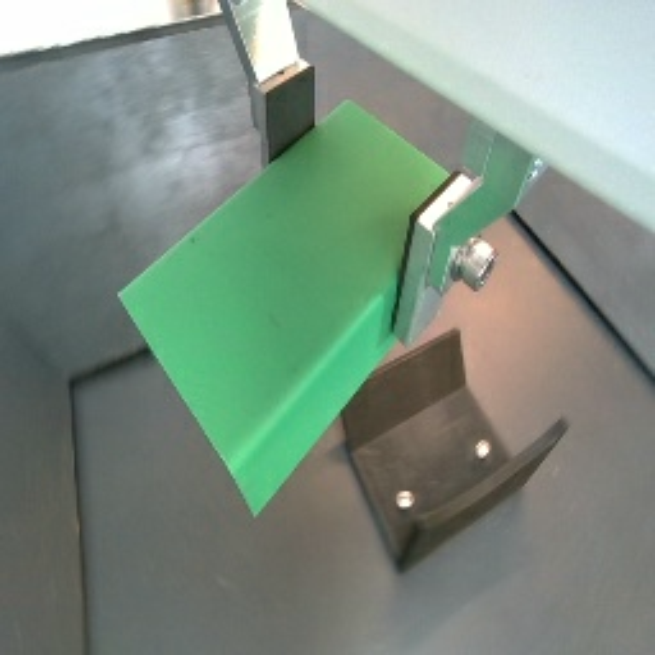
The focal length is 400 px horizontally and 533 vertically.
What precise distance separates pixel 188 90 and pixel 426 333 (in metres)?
0.284

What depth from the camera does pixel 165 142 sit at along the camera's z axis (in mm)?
365

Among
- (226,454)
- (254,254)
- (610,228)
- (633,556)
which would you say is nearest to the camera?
(226,454)

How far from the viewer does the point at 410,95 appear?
444mm

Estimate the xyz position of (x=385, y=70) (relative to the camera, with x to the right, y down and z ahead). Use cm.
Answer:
(7.1, -21.2, 43.3)

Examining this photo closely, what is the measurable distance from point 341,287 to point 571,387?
0.339 metres

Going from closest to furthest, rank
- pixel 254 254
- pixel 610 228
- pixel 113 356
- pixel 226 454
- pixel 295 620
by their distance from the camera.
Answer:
pixel 226 454 → pixel 254 254 → pixel 295 620 → pixel 113 356 → pixel 610 228

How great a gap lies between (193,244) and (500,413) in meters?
0.311

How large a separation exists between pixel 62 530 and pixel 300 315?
0.865ft

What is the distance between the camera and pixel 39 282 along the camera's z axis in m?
0.338

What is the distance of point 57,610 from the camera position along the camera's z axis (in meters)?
0.254

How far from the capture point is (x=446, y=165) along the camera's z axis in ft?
1.520

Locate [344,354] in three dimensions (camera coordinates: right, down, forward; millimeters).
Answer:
(7, 5, 119)

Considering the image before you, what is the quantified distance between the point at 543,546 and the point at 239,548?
229 millimetres

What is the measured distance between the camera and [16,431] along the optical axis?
291 millimetres

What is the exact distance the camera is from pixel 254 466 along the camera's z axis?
0.108 metres

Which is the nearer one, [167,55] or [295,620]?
[295,620]

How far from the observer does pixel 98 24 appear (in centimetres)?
37.4

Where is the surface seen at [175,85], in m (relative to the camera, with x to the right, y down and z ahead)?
(-0.133, -0.169, 0.365)

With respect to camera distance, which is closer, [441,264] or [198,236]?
[441,264]

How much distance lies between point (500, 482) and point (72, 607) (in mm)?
289

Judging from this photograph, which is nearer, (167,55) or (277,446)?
(277,446)

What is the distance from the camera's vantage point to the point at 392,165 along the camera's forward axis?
0.146 m
